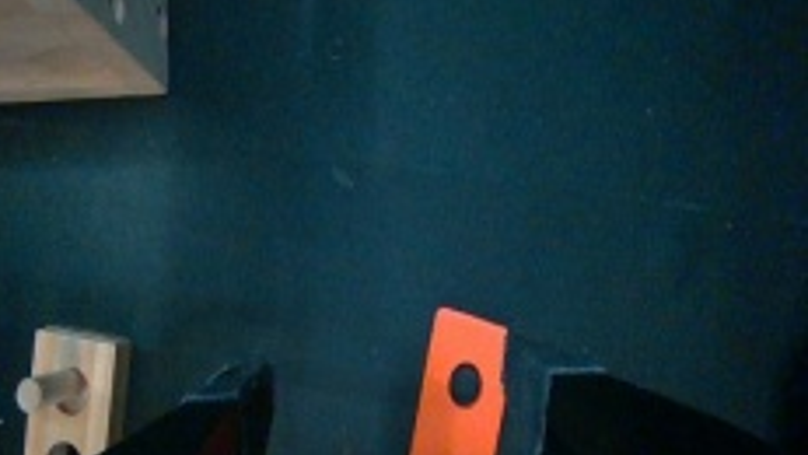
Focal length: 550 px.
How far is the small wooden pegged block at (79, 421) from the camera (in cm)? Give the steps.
Real span ≈ 3.1 cm
Opposite edges: (29, 421), (120, 421)
Span in the image = 120 - 29 = 91 px
Depth = focal length · real span / span in the image = 550 · 3.1 / 91 = 18.7 cm
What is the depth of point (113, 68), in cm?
17.3
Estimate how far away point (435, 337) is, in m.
0.19
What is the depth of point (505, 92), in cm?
18.9
